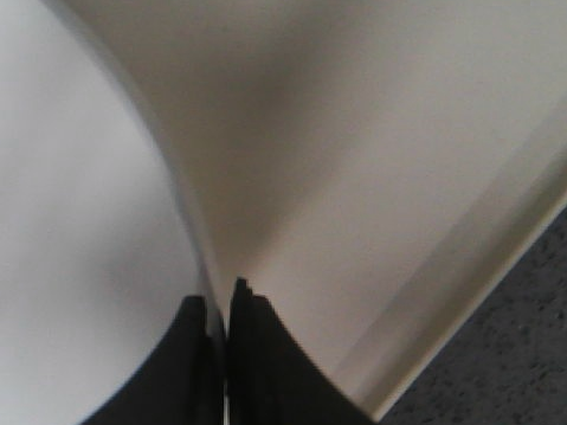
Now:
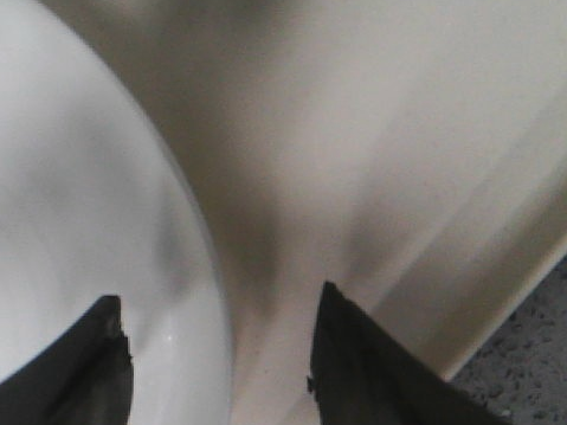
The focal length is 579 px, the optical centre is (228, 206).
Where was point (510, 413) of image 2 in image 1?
[563, 314]
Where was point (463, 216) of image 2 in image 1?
[520, 158]
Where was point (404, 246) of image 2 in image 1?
[475, 182]
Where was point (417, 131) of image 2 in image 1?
[484, 96]
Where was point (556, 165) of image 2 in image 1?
out of view
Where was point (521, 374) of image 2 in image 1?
out of view
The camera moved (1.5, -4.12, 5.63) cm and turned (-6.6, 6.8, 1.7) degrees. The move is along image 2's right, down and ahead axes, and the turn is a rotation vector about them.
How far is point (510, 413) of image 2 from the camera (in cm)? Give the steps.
In image 1: (563, 314)
Lens distortion: small
Without the rotation = (563, 314) rotated by (6.6, -6.8, -1.7) degrees = (475, 234)
Shift in y = 234 − 413 = -179 px
Pixels from centre = 234 − 206 = 28 px
Depth = (focal length × move down − pixels from centre × move ahead) ÷ shift = (579 × (-4.12) − 28 × 5.63) ÷ (-179) = (-2385.48 − 157.64) ÷ (-179) = -2543.12 ÷ (-179) = 14.2 cm
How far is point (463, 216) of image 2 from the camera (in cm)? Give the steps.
In image 1: (520, 158)
Lens distortion: small
Without the rotation = (520, 158) rotated by (6.6, -6.8, -1.7) degrees = (440, 87)
Shift in y = 87 − 216 = -129 px
Pixels from centre = 87 − 206 = -119 px
Depth = (focal length × move down − pixels from centre × move ahead) ÷ shift = (579 × (-4.12) − (-119) × 5.63) ÷ (-129) = (-2385.48 − (-669.97)) ÷ (-129) = -1715.51 ÷ (-129) = 13.3 cm
